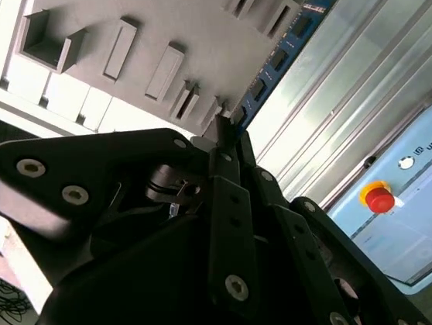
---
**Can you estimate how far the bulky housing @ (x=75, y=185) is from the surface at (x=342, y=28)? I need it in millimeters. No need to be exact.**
304 millimeters

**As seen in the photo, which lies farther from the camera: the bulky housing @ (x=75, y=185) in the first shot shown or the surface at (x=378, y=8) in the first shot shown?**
The surface at (x=378, y=8) in the first shot shown

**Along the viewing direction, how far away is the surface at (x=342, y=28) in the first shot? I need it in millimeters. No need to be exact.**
297 millimeters

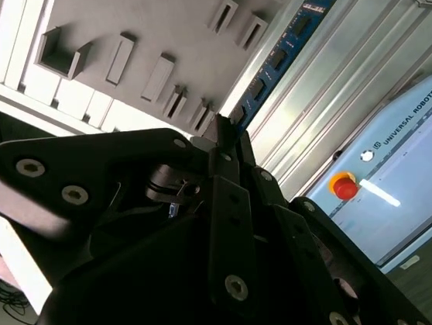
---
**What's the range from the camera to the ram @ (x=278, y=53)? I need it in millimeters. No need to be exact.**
150 millimeters

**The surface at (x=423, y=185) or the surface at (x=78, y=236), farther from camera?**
The surface at (x=423, y=185)

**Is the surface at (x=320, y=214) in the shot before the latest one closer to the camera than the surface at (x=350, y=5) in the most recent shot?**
Yes

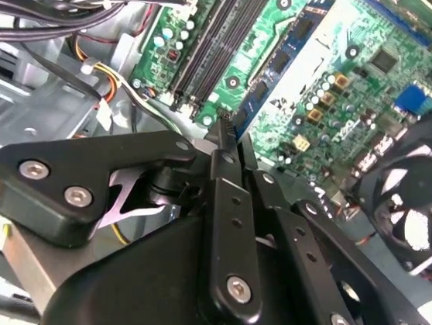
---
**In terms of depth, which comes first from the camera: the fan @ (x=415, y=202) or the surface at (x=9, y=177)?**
The surface at (x=9, y=177)

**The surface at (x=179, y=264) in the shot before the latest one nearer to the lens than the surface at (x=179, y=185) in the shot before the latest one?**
Yes

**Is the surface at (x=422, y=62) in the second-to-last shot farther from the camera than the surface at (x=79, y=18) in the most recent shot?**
Yes

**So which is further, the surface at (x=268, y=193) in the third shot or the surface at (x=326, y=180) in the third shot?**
The surface at (x=326, y=180) in the third shot

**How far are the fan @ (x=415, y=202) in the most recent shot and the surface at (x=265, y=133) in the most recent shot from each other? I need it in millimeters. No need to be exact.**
136 millimeters

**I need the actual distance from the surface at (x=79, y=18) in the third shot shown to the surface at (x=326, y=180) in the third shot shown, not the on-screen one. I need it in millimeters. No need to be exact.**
274 millimeters

